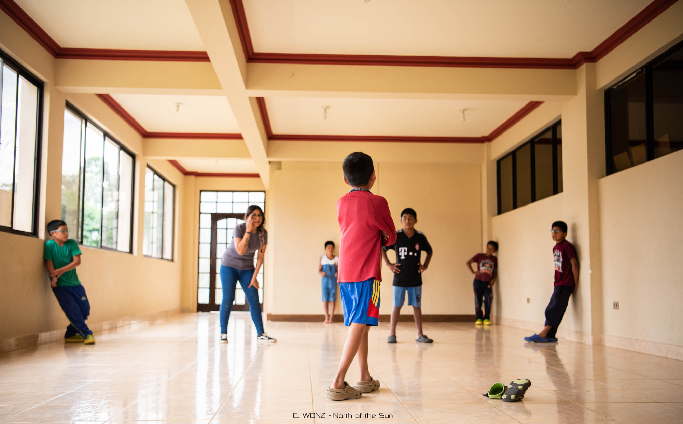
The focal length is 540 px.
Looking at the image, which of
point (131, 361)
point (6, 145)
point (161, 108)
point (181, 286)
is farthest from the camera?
point (181, 286)

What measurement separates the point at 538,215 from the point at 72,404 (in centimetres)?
590

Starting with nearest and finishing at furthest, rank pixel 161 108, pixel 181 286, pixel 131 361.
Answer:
1. pixel 131 361
2. pixel 161 108
3. pixel 181 286

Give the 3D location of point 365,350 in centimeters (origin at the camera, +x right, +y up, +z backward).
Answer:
(12, -72, -280)

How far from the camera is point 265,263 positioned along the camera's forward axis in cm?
1054

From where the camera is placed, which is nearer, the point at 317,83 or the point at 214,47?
the point at 214,47

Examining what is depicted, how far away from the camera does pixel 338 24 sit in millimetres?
4957

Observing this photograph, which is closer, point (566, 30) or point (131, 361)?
point (131, 361)

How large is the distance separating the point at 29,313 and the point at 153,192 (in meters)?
5.11

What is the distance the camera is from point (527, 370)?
363 centimetres

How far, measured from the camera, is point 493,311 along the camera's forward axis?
27.9 feet

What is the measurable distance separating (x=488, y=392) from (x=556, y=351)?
246 centimetres

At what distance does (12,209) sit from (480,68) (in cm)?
486

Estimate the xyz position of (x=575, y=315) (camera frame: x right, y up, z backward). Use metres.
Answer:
(2.51, -1.11, -5.80)

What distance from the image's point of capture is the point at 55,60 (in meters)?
5.68

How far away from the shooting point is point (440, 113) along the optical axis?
7.52m

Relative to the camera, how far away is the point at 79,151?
259 inches

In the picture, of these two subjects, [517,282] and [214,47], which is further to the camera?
[517,282]

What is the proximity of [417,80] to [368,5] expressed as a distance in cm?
135

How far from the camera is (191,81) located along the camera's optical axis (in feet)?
18.4

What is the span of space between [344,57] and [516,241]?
3745mm

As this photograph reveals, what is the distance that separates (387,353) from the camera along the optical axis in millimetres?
4527

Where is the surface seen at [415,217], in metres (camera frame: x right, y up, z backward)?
(0.72, -0.05, -5.27)
